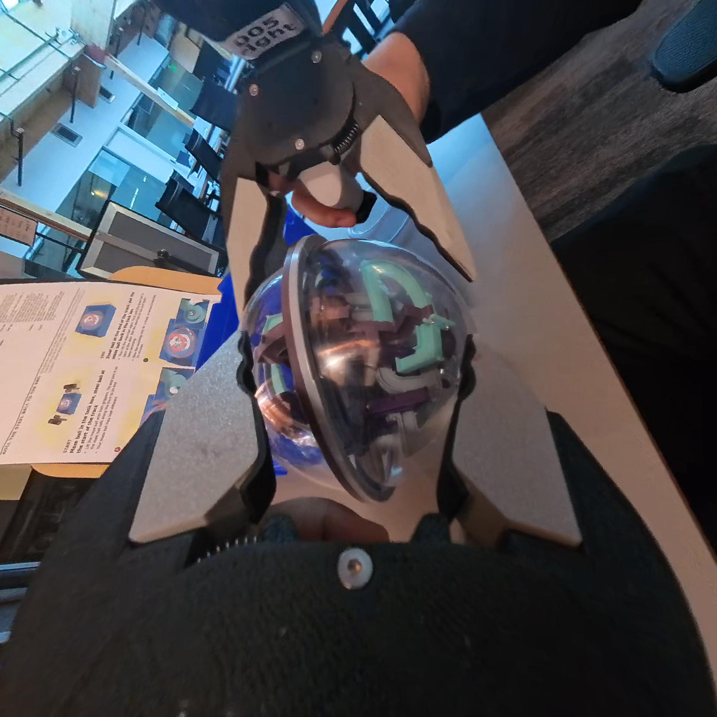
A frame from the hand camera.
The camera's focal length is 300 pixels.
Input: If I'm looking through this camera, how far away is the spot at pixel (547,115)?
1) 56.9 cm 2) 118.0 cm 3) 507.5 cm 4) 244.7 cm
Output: 2)
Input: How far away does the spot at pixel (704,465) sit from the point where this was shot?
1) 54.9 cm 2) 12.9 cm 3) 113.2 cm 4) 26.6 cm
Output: 4)
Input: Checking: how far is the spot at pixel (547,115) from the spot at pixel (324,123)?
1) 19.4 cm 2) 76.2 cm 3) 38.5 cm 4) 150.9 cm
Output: 4)
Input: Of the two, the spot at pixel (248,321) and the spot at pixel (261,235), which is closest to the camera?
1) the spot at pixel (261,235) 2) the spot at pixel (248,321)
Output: 2)
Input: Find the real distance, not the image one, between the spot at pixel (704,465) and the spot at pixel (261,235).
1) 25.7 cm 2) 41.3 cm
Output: 2)
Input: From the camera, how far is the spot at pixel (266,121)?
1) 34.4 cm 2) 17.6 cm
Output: 2)
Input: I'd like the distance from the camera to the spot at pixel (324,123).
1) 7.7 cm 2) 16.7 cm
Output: 2)
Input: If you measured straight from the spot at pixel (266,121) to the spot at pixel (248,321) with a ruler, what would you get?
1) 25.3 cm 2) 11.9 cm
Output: 2)
